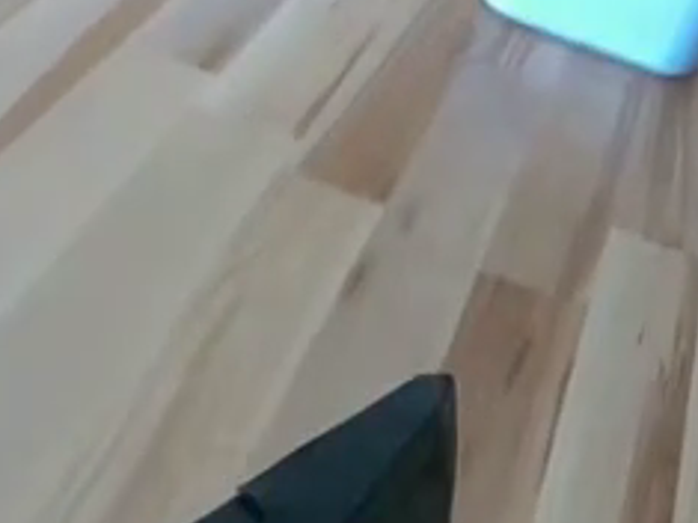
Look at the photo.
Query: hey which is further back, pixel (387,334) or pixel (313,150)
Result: pixel (313,150)
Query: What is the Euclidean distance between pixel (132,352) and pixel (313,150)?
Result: 4.6 inches
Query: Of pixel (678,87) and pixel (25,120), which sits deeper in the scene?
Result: pixel (678,87)
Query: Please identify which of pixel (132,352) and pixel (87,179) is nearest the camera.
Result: pixel (132,352)
